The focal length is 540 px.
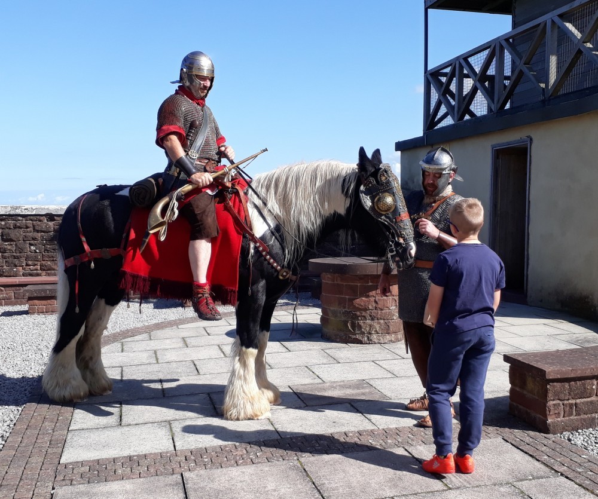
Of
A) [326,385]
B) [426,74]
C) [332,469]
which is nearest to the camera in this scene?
[332,469]

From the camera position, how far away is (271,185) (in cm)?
384

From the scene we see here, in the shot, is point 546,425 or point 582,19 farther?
point 582,19

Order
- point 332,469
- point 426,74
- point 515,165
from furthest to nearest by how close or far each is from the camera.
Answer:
point 426,74
point 515,165
point 332,469

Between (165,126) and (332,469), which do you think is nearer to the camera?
(332,469)

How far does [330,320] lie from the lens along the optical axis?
20.5 feet

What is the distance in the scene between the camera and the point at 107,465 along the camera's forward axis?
309 centimetres

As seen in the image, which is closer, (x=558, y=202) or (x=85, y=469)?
(x=85, y=469)

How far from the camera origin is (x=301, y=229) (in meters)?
3.78

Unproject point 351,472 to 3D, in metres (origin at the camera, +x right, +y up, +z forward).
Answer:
(0.29, -1.22, 2.96)

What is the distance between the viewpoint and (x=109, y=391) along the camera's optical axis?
4410mm

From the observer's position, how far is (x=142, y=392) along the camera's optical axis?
445 centimetres

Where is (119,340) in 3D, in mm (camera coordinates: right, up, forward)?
(-2126, -1082, 6398)

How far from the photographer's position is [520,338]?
6230 mm

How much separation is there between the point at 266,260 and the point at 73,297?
5.01 ft

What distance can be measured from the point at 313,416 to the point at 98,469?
4.79 feet

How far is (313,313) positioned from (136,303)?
141 inches

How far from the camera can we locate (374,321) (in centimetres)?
604

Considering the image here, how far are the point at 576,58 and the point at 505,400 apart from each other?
225 inches

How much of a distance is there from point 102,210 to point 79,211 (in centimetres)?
19

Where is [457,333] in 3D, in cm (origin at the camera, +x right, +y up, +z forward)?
(82, -44, 281)

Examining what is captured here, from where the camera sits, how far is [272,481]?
2.86m

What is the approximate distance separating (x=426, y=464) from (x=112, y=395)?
8.55ft
